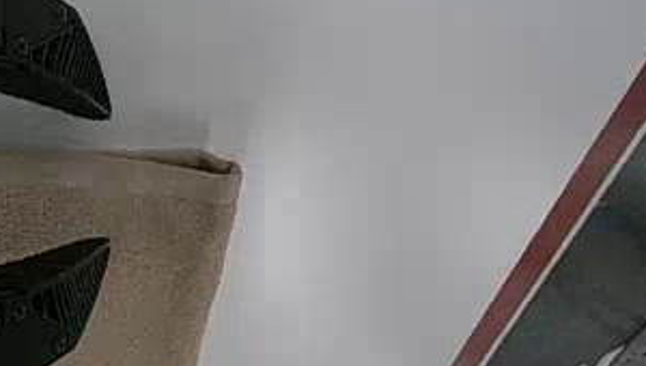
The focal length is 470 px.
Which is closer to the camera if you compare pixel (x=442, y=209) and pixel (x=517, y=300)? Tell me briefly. Pixel (x=442, y=209), it seems.
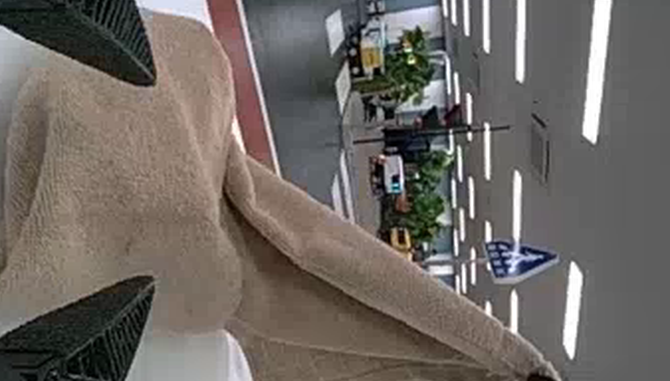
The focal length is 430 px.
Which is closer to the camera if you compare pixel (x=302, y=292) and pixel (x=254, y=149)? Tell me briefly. Pixel (x=302, y=292), it seems.
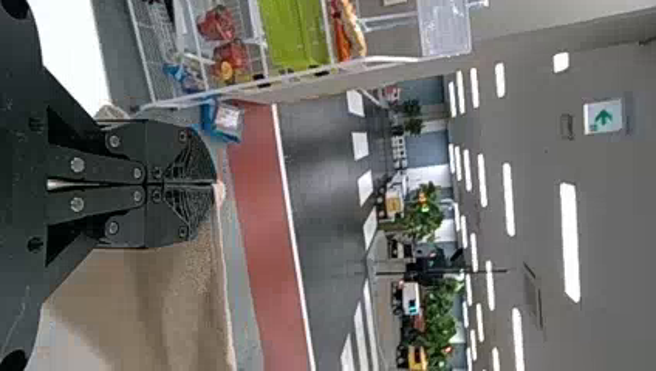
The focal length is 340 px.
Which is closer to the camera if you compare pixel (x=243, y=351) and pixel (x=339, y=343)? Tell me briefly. Pixel (x=243, y=351), it seems.
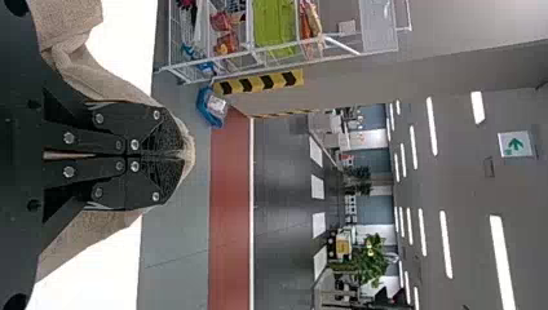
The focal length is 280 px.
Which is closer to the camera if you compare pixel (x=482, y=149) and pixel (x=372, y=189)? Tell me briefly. Pixel (x=482, y=149), it seems.
